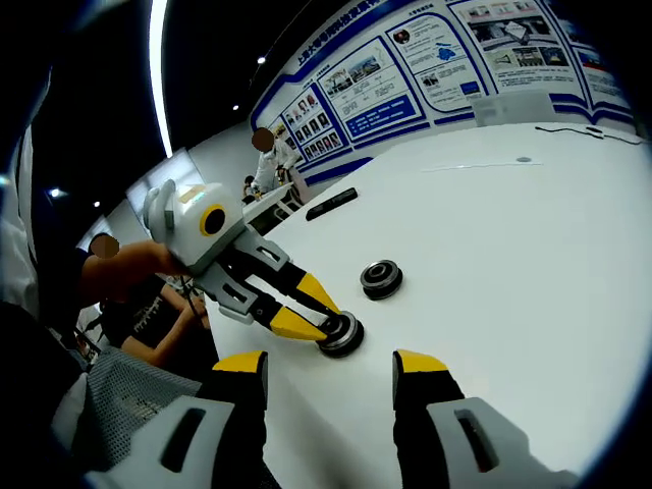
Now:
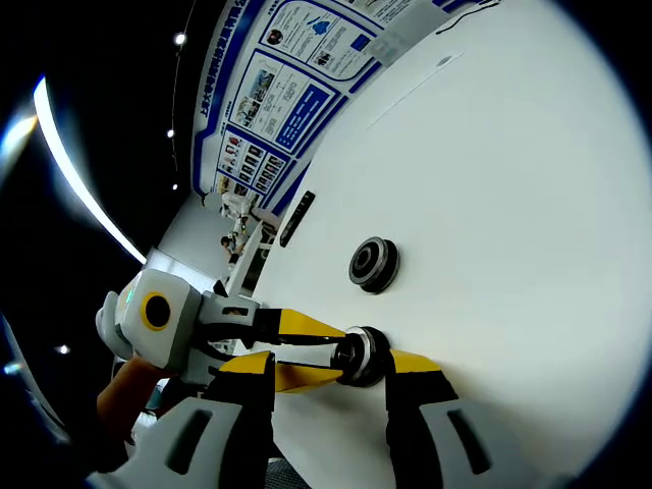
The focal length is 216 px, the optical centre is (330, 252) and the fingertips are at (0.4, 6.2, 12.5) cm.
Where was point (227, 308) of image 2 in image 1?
[262, 247]
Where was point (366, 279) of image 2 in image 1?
[371, 286]
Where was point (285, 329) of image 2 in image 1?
[302, 287]
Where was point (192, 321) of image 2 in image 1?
[228, 242]
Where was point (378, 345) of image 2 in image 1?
[357, 333]
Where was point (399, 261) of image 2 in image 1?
[400, 286]
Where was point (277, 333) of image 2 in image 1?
[294, 287]
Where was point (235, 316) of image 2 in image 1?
[267, 257]
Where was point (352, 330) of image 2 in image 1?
[345, 313]
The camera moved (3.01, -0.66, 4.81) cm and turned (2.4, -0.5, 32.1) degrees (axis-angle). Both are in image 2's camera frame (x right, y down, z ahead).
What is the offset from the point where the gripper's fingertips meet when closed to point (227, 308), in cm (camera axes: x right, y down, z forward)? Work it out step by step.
Match in image 1: (262, 247)
Lens distortion: too large to triangulate
Depth ≈ 15.7 cm
Right of the camera ≈ -8.3 cm
Down from the camera ≈ 4.5 cm
Offset = (right, down, depth) - fingertips = (-8.3, 4.5, 15.7) - (0.4, 6.2, 12.5) = (-8.7, -1.7, 3.2) cm
Would the fingertips close on that exact spot? no
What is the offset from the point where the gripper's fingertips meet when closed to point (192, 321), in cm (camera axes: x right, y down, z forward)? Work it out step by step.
Match in image 1: (228, 242)
Lens distortion: too large to triangulate
Depth ≈ 14.0 cm
Right of the camera ≈ -11.0 cm
Down from the camera ≈ 5.5 cm
Offset = (right, down, depth) - fingertips = (-11.0, 5.5, 14.0) - (0.4, 6.2, 12.5) = (-11.4, -0.7, 1.5) cm
Would the fingertips close on that exact spot? no
